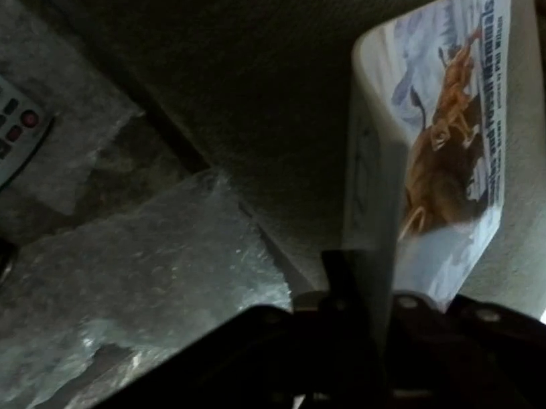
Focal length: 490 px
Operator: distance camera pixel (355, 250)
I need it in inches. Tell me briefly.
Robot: Along the camera's viewing axis, pixel (355, 250) is 5.9 inches out.
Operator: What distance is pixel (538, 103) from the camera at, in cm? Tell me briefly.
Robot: In this image, the depth of pixel (538, 103) is roughly 32.0 centimetres.
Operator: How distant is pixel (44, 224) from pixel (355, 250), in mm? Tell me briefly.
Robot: Pixel (44, 224) lies at a distance from pixel (355, 250) of about 181 millimetres.
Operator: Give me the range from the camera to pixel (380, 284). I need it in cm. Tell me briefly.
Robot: Pixel (380, 284) is at a depth of 12.2 centimetres.
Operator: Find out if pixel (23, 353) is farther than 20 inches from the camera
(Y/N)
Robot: N
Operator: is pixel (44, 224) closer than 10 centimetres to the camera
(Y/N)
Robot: N
